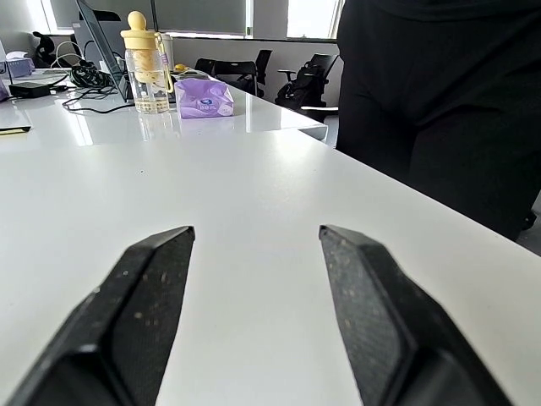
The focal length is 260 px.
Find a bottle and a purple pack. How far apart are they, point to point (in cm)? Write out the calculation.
Bottle: pixel (147, 63), depth ≈ 54.2 cm
Purple pack: pixel (201, 97), depth ≈ 55.8 cm
Offset across the image ≈ 12.7 cm
Depth offset = 55.8 - 54.2 = 1.6 cm
Straight-line distance = √(offset across the image² + depth offset²) = √(12.7² + 1.6²) = 12.8 cm
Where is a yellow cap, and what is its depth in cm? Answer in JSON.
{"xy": [138, 38], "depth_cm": 51.2}
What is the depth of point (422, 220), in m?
0.241
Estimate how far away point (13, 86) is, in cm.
71.2
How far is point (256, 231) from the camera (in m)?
0.222
